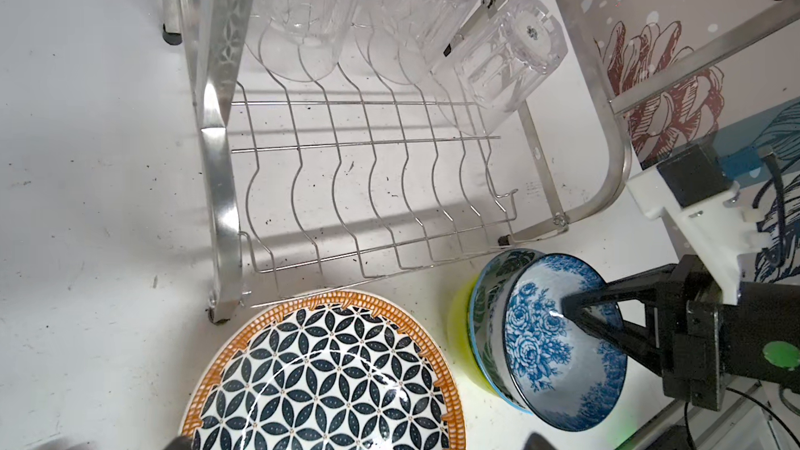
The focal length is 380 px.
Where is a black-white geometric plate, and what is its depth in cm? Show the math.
Position in the image: (319, 418)
Endpoints: (189, 436), (465, 436)
Size in the image = 465 - 189 = 276 px
Physical size ≈ 19.5 cm
Distance = focal length · physical size / size in the image = 380 · 19.5 / 276 = 26.8 cm
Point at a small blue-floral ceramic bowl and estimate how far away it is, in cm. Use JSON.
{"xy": [555, 361], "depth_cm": 32.0}
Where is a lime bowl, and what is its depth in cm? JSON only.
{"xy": [458, 330], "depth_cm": 32.9}
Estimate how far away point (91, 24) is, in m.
0.308
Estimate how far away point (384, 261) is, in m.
0.362
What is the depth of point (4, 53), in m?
0.278
